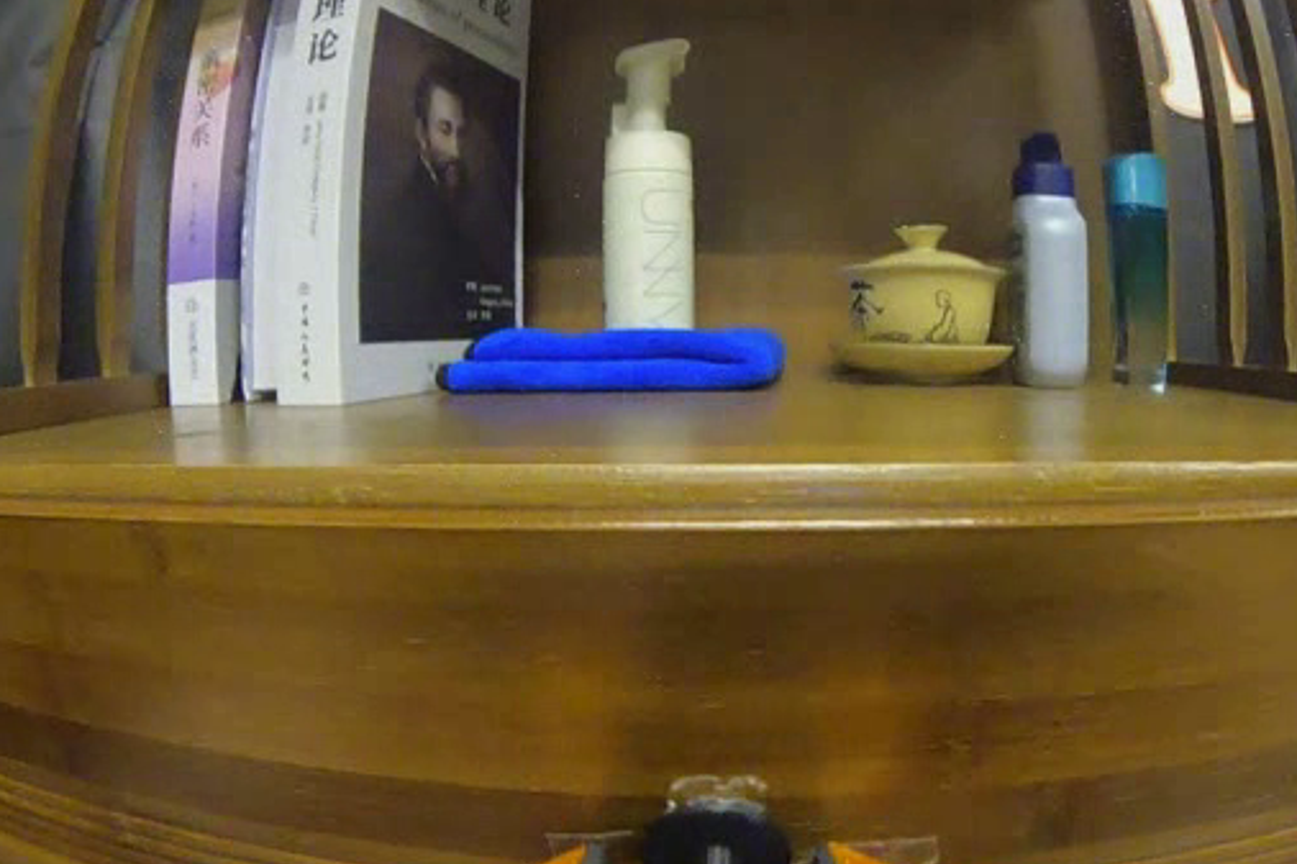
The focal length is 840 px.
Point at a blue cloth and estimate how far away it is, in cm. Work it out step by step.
Location: (531, 360)
Opposite edges: (452, 362), (782, 356)
Size in pixels = sqrt((782 - 452)**2 + (362 - 356)**2) = 330 px
True size ~ 13.7 cm
Depth = focal length * true size / size in pixels = 840 * 13.7 / 330 = 34.9 cm
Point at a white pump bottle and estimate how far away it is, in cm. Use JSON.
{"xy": [644, 149], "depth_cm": 35.9}
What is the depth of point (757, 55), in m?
0.444
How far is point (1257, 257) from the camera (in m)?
0.361
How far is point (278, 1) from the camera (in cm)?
28.5
